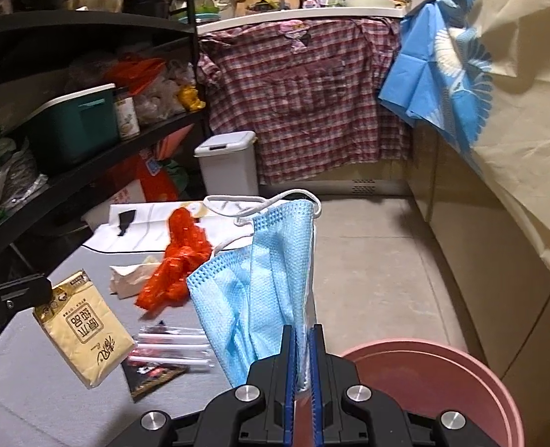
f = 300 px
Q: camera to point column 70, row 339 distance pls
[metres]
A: Roughly 0.166 m
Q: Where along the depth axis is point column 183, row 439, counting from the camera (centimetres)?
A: Roughly 6.1 cm
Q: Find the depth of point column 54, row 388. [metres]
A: Roughly 0.251 m
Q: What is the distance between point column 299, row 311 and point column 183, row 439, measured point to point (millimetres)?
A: Roughly 71 mm
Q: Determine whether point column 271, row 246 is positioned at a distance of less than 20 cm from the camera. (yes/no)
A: Yes
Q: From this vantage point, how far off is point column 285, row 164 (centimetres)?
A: Roughly 123.3 cm
